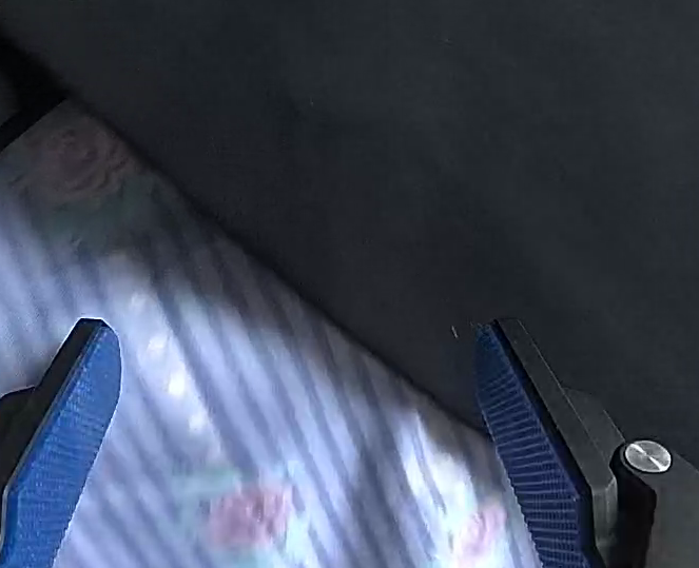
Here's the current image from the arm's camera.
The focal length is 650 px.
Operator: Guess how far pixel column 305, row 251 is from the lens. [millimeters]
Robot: 123 mm
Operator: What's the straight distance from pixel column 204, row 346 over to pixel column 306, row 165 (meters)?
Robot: 0.040 m
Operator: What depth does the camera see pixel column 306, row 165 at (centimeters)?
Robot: 12.0 cm
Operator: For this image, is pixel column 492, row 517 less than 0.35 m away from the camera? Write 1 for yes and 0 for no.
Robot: 1
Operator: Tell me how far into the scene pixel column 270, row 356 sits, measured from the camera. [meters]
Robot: 0.129 m
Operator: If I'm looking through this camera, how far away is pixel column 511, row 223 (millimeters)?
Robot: 137 mm
